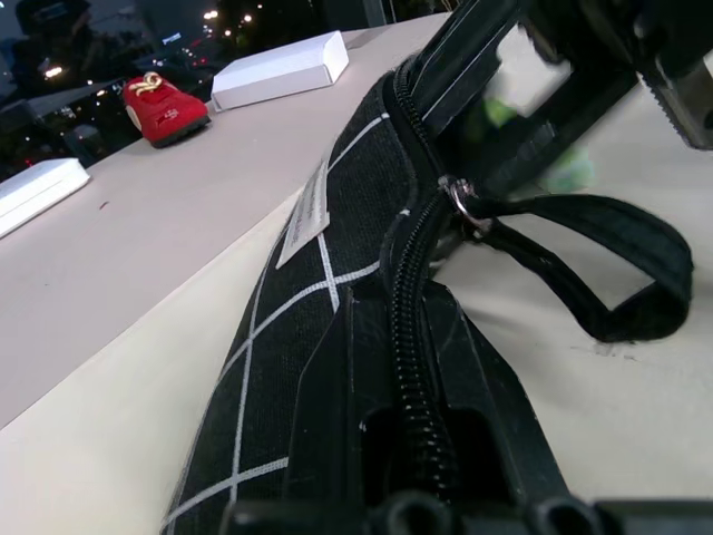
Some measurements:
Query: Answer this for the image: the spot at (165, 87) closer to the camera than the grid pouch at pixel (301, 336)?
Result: no
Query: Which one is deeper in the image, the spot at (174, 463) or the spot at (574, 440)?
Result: spot at (174, 463)
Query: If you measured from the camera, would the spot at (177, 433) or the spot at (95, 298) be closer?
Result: spot at (177, 433)
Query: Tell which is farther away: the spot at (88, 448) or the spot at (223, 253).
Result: spot at (223, 253)
